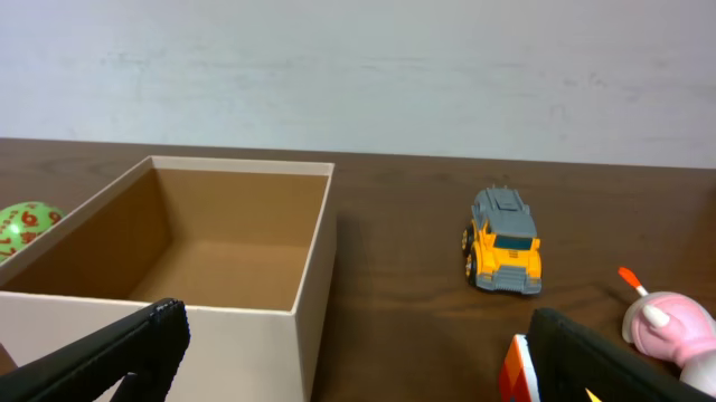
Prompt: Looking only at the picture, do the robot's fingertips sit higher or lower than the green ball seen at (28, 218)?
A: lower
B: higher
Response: A

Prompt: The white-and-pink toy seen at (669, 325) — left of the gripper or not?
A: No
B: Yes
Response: A

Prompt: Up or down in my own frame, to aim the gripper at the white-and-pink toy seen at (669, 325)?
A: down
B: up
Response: A

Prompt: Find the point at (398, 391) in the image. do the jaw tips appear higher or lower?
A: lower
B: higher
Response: B

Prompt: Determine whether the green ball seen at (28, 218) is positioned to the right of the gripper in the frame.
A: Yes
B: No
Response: B

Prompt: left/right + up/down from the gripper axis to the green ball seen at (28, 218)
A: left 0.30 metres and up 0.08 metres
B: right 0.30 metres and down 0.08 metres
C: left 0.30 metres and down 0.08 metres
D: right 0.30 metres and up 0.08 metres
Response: C

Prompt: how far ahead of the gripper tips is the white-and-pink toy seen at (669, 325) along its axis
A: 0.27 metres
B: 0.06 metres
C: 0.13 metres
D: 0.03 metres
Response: C

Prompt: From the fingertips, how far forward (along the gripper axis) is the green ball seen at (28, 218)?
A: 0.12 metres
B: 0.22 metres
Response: B

